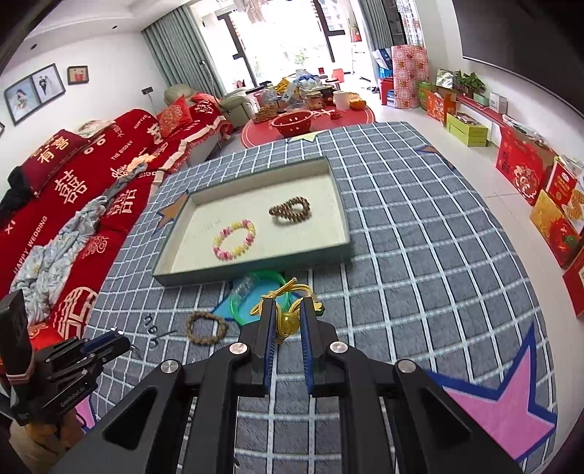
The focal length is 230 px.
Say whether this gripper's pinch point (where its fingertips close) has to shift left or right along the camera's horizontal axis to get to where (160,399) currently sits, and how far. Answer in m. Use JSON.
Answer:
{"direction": "left", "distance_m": 0.037}

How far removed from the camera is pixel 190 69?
229.2 centimetres

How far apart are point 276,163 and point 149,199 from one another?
96.1cm

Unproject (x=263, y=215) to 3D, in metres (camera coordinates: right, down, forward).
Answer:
(-0.036, -0.054, 0.357)

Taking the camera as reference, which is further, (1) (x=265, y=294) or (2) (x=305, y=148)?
(2) (x=305, y=148)

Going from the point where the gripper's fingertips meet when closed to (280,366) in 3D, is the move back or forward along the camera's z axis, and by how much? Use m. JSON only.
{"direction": "forward", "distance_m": 0.075}

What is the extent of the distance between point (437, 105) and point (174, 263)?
241.1cm

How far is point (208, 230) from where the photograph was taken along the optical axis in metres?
0.376

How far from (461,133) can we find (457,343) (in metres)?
1.952

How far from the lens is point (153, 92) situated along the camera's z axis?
6.999 ft

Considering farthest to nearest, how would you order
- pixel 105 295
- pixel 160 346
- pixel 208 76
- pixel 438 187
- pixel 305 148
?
pixel 208 76 > pixel 305 148 > pixel 105 295 > pixel 438 187 > pixel 160 346

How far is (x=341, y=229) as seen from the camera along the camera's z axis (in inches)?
11.69

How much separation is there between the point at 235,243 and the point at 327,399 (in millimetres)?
247

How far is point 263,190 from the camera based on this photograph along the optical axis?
40.8cm

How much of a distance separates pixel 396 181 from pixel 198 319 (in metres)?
0.367

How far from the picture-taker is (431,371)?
153 mm

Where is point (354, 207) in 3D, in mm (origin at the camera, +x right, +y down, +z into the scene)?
(100, -61, 314)

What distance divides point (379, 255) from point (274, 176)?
0.801ft

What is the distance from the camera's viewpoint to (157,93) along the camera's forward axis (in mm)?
2213

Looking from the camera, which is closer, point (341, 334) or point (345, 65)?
point (341, 334)

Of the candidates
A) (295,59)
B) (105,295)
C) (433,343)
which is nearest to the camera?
(433,343)

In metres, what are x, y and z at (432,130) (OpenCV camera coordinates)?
(1.301, -1.056, 1.469)

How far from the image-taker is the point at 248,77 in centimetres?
355.5

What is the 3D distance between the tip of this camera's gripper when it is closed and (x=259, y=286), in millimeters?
151

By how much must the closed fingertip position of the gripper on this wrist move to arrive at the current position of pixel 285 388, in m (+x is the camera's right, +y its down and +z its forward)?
(-0.002, 0.098, 0.058)

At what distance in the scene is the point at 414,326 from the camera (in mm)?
188

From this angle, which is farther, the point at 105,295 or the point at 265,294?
the point at 105,295
